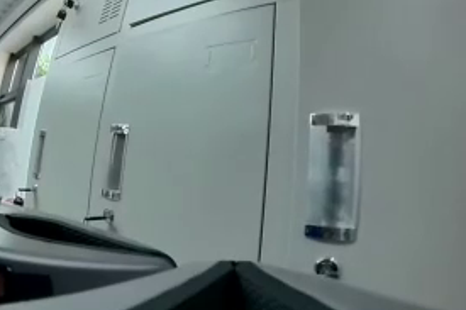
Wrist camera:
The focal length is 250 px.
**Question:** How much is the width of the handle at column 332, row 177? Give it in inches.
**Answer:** 2 in

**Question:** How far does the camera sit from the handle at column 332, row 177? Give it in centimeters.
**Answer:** 22 cm

